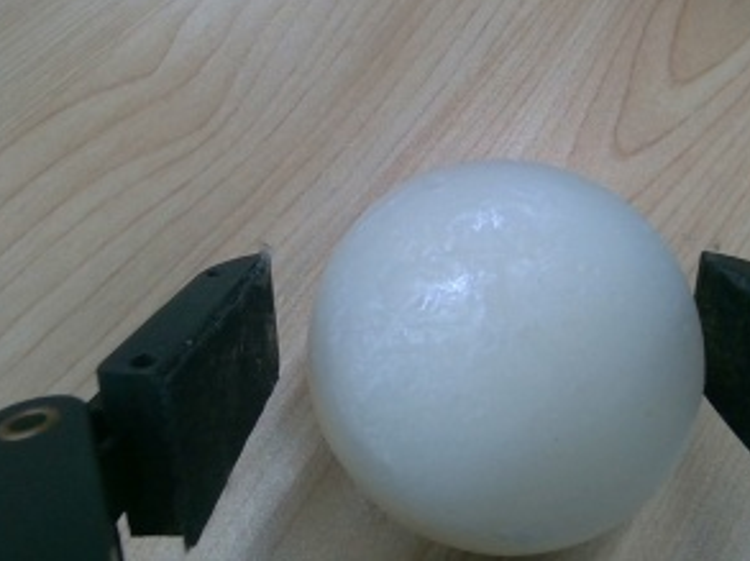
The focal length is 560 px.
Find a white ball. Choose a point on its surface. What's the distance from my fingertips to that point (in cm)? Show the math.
Where the fingertips would meet: at (472, 290), depth ~ 11.4 cm
White ball: at (505, 365), depth ~ 6.9 cm
Forward = object depth - fingertip depth = 6.9 - 11.4 = -4.5 cm
Right of the fingertips ~ 0.0 cm
Down from the fingertips ~ 0.6 cm
Total distance = sqrt(forward**2 + right**2 + down**2) = sqrt((-4.5)**2 + 0.0**2 + 0.6**2) = 4.5 cm
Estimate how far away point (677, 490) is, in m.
0.108
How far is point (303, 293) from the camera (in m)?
0.126
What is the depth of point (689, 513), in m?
0.106
